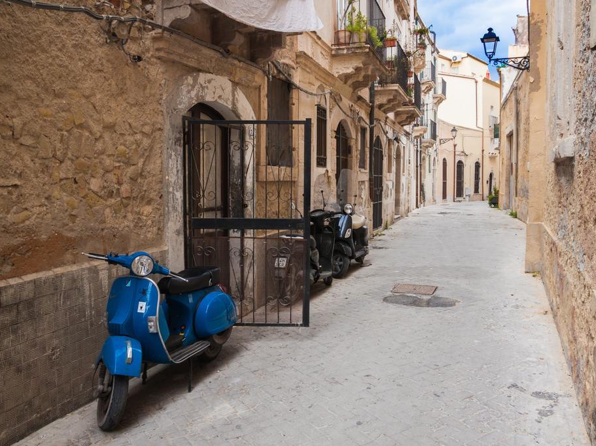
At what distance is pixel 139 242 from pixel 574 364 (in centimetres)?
369

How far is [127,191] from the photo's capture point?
4225mm

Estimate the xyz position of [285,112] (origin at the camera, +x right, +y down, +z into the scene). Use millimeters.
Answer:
(-190, -1697, 7724)

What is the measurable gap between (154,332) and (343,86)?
8.18 metres

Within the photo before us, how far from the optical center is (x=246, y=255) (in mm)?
6029

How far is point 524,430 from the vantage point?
329cm

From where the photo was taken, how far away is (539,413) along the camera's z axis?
11.6ft

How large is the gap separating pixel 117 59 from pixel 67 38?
1.63ft

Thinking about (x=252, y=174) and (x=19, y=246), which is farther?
(x=252, y=174)

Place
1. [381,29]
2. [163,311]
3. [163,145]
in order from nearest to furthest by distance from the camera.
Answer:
[163,311] < [163,145] < [381,29]

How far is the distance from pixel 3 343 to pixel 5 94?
154cm

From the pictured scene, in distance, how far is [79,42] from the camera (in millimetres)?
3717

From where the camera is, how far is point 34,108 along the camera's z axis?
11.1ft

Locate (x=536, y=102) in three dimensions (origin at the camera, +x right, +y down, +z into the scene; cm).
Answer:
(427, -216, 891)

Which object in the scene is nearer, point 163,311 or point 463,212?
point 163,311

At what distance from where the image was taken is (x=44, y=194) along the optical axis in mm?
3463

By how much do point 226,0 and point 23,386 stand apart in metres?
3.75

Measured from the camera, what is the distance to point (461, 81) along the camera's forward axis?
135ft

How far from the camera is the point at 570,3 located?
4.51 metres

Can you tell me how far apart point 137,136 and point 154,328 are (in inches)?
67.5

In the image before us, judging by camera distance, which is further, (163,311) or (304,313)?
(304,313)

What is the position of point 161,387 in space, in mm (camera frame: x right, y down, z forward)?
(-1097, 1329, 4078)

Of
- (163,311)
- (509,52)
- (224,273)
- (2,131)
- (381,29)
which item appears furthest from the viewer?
(509,52)
